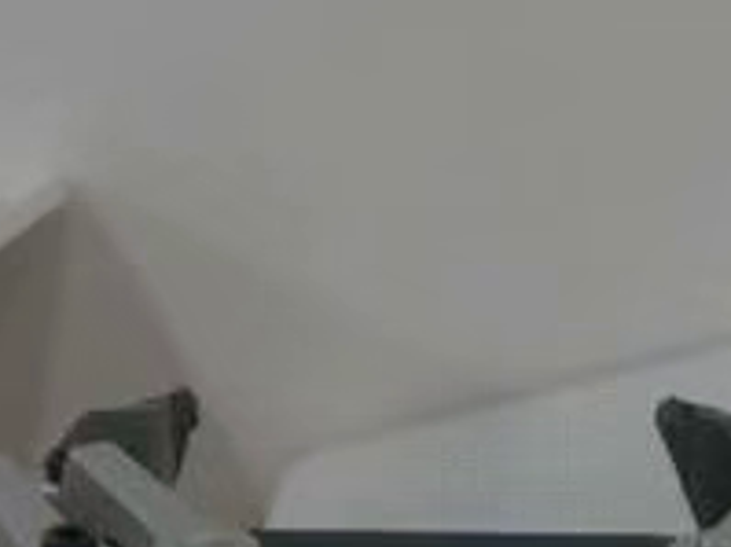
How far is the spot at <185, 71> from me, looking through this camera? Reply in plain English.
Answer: The camera is separated from the spot at <185, 71> by 70.0cm.
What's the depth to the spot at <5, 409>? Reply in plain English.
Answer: The camera sees the spot at <5, 409> at a depth of 79.2cm.
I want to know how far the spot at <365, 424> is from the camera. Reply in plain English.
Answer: The camera sees the spot at <365, 424> at a depth of 74.9cm.
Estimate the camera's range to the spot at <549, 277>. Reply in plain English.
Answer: From the lens, the spot at <549, 277> is about 70.2cm away.
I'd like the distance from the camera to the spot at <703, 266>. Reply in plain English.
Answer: The spot at <703, 266> lies at roughly 68.4cm from the camera.
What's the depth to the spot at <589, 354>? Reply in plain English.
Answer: From the viewpoint of this photo, the spot at <589, 354> is 71.1cm away.
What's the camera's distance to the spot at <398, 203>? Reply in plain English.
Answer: Looking through the camera, the spot at <398, 203> is about 70.3cm away.
